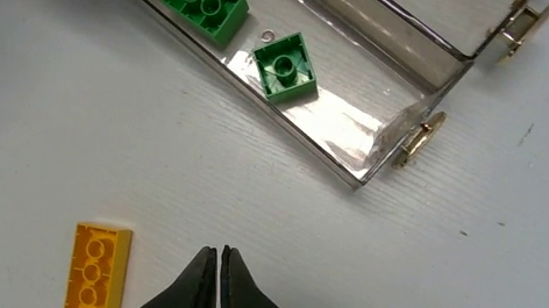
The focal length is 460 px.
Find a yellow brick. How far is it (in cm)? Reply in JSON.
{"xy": [100, 246], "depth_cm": 31.3}
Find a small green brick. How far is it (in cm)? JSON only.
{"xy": [216, 9], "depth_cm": 28.5}
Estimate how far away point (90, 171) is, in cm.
32.8
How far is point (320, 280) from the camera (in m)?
0.293
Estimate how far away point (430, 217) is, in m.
0.280
